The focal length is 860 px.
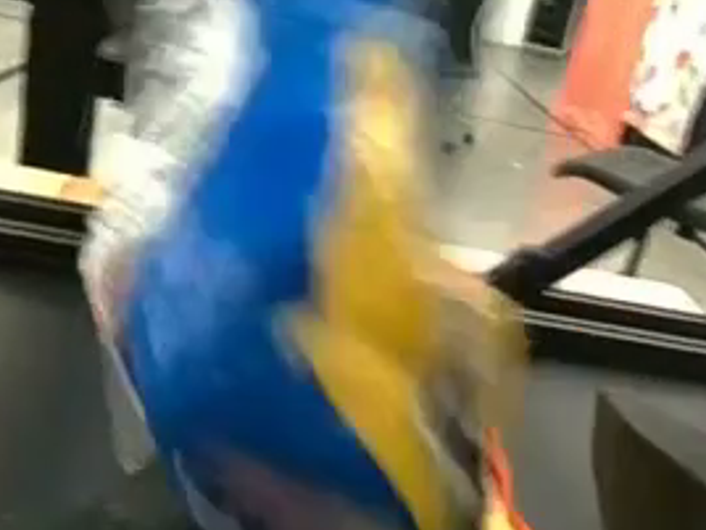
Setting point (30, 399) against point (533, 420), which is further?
point (533, 420)

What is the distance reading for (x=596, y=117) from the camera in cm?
458.3

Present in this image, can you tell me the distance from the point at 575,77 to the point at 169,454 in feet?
15.938

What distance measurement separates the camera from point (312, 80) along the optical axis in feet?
0.226

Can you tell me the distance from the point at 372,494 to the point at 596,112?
4.774 m

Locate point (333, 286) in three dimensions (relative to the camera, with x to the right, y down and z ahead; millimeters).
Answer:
(-1, 2, 65)

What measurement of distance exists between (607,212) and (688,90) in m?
3.974

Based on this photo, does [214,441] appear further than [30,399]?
No

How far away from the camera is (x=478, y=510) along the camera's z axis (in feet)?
0.244

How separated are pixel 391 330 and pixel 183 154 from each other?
23mm

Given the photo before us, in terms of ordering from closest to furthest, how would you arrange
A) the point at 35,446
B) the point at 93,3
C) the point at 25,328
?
the point at 35,446 → the point at 25,328 → the point at 93,3

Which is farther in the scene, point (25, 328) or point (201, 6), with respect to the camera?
point (25, 328)

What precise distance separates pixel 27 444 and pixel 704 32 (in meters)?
4.266

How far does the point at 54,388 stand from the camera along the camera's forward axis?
1.247 feet

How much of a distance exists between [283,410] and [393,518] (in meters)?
0.013

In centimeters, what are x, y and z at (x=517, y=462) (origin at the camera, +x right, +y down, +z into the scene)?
(7.9, 9.4, 40.5)

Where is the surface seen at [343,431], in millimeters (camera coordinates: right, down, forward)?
(-1, 13, 66)

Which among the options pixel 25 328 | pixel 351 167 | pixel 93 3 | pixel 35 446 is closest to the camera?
pixel 351 167

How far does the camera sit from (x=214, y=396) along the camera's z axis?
66mm

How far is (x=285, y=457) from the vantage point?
0.220 ft

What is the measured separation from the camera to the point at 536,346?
0.531 meters

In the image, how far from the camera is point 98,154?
0.940 metres

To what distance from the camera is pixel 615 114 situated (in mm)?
4504
